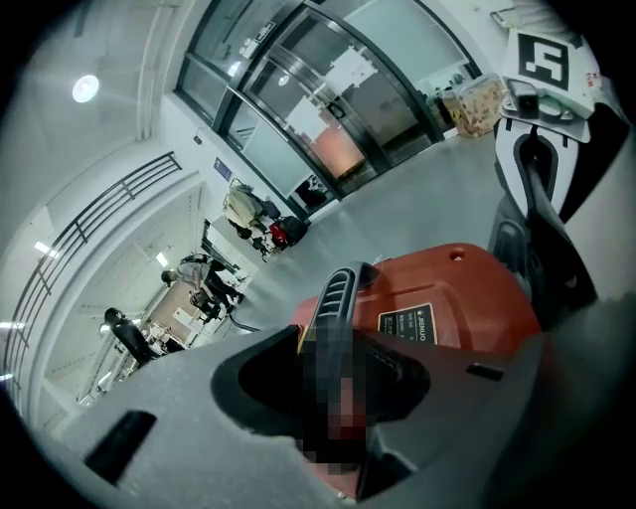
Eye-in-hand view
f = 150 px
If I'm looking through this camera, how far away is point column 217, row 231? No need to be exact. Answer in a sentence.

It's roughly 321 cm from the lens.

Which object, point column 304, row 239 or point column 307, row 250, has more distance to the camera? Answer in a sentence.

Point column 304, row 239 sits farther back.

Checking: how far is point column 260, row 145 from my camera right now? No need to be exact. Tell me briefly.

Roughly 219 cm from the viewpoint.

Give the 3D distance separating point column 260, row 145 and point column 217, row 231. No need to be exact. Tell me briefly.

About 222 cm, straight-line.

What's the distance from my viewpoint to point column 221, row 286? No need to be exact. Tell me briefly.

About 230 cm from the camera.

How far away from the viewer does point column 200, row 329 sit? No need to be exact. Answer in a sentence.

I'd say 369 cm.

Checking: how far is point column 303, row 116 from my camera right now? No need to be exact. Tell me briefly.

Roughly 167 cm from the viewpoint.

